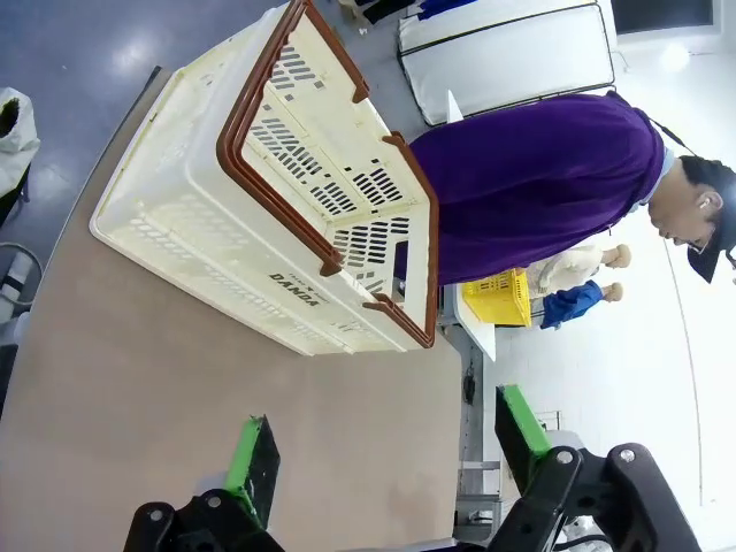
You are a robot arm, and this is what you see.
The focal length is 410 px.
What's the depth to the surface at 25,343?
26.6 centimetres.
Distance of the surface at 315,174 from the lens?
61.1 centimetres.
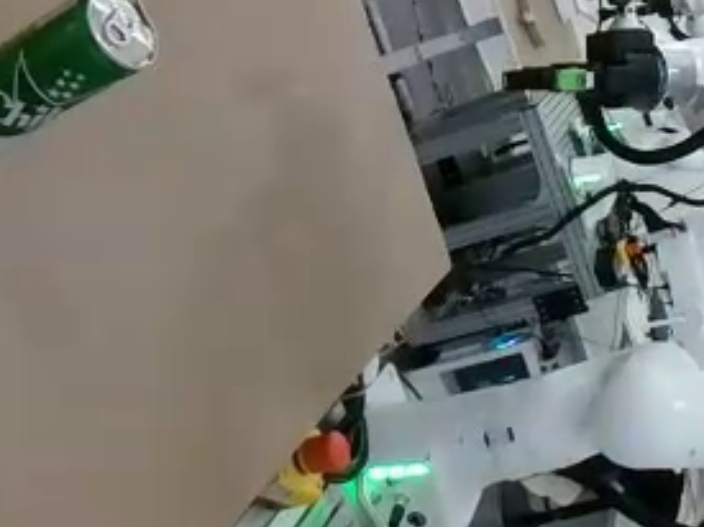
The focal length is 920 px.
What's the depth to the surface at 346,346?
87.9 centimetres.
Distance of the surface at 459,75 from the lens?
380.2 centimetres.
